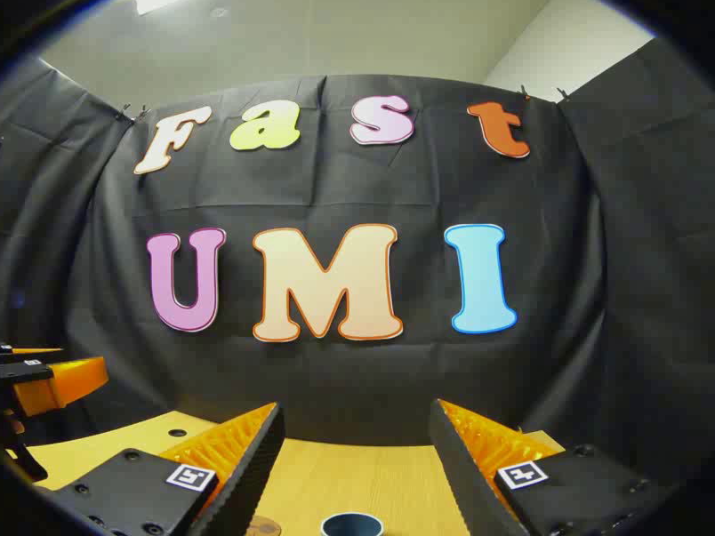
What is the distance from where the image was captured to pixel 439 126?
2.521 feet

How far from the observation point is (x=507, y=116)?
2.559 feet

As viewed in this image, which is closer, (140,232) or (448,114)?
(140,232)

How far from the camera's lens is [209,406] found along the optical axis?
0.63 meters

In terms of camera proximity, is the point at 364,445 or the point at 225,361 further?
the point at 225,361

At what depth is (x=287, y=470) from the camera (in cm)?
43.7

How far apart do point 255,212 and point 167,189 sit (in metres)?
0.30

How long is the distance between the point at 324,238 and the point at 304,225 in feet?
0.22

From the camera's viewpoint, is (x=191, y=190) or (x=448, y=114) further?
(x=448, y=114)

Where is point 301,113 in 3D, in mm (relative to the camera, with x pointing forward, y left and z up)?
(777, 181, 564)

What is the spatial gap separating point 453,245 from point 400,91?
65.9cm

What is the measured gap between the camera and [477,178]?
723 millimetres

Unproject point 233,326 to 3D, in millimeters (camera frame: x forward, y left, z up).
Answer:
(664, 317, -167)

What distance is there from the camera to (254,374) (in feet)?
2.10

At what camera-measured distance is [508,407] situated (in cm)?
57.0

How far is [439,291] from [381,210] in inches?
10.71

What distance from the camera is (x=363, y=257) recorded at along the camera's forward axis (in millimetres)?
690
